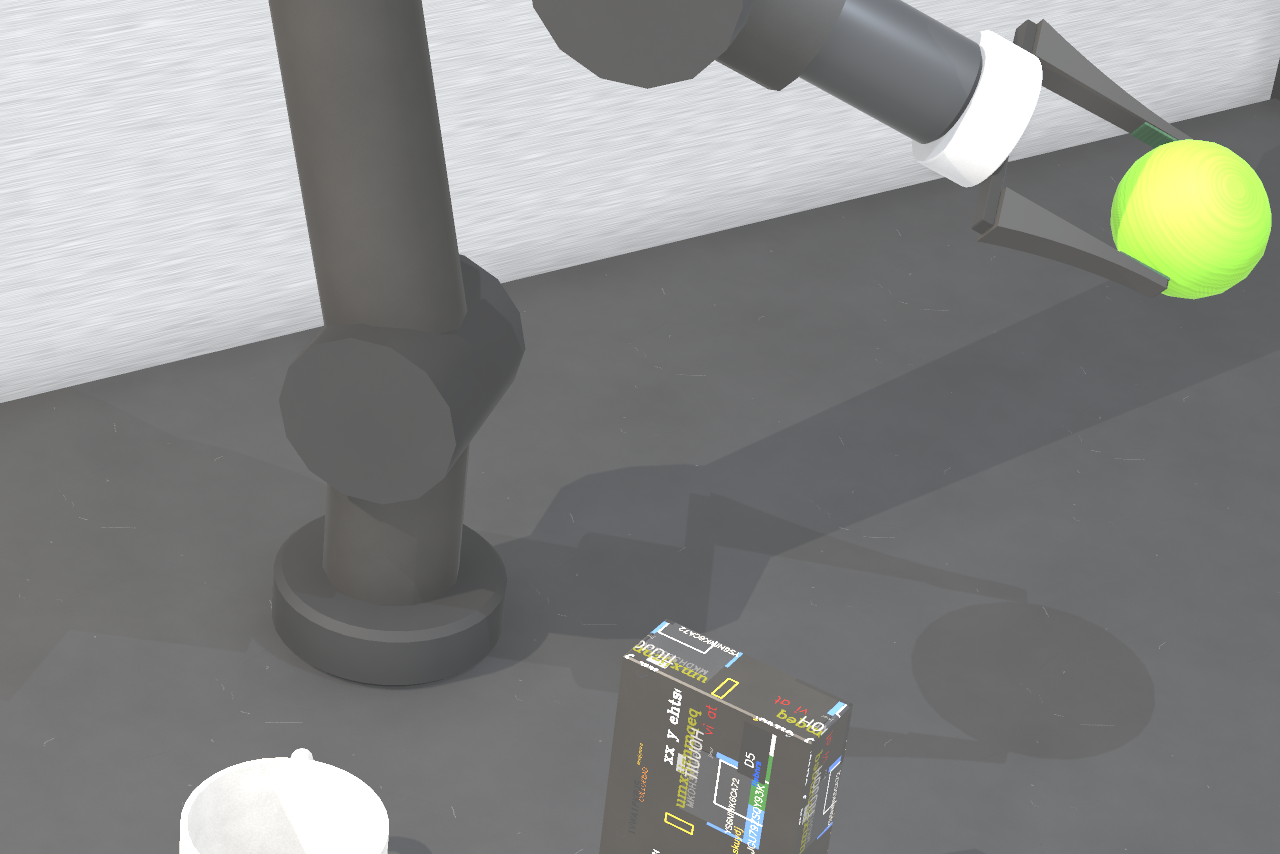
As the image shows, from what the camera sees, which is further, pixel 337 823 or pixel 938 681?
pixel 938 681

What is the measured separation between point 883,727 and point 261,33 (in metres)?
0.526

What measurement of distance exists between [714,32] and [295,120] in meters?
0.281

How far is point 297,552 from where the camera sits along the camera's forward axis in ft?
5.252

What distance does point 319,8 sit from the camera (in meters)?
1.406

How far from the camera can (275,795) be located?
54.54 inches

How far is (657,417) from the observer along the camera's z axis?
1.812 m

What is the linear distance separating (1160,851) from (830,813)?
245 mm

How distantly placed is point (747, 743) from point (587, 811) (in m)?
0.205

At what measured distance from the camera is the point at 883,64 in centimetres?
129.4

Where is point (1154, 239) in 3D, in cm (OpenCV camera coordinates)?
(22.3, -8.1, 133.7)

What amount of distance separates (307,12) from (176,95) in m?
0.329

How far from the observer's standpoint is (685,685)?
1324 mm

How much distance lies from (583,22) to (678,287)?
0.687m

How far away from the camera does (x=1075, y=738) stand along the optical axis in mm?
1591

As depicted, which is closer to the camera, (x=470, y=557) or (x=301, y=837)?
(x=301, y=837)

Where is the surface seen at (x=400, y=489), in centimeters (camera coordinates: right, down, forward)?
(-11.7, 3.1, 150.9)

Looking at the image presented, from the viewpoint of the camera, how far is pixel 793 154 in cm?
202.0

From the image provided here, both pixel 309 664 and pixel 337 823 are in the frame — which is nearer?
pixel 337 823

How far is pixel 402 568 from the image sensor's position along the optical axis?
1.558 metres

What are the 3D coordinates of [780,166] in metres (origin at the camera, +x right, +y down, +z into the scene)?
(0.092, -0.170, 2.019)
